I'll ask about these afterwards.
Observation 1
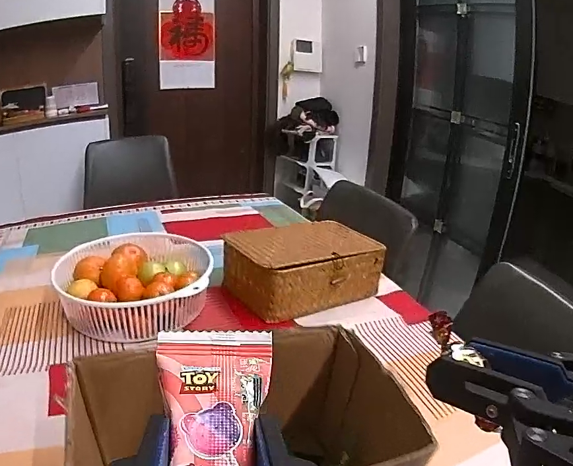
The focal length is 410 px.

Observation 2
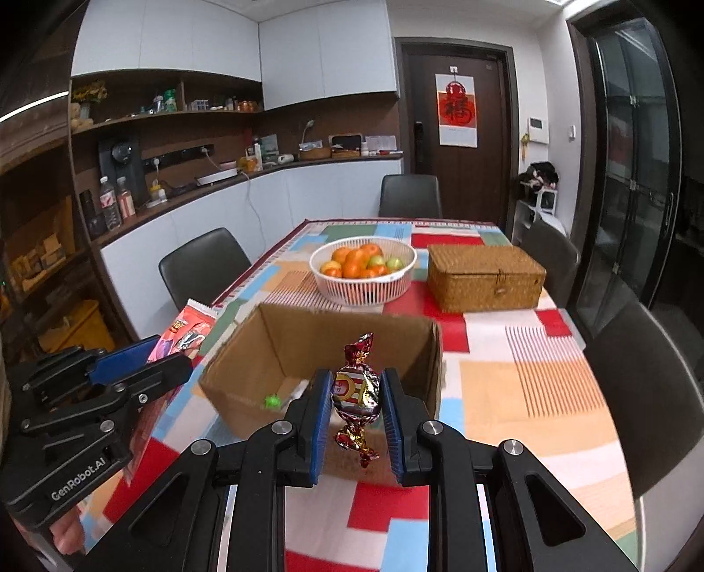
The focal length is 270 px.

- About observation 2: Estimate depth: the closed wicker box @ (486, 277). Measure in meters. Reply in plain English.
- Roughly 0.50m.
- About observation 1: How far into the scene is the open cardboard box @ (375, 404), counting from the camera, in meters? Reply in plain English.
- Roughly 0.30m.
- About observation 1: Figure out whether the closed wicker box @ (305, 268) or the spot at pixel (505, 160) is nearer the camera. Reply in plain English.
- The closed wicker box @ (305, 268) is nearer.
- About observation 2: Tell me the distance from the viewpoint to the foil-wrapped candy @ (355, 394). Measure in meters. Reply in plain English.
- 0.10m.
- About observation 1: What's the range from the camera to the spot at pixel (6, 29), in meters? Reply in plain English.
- 1.39m from the camera.
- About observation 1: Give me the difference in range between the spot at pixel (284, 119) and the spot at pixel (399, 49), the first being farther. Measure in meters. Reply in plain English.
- The spot at pixel (284, 119) is farther by 0.54m.
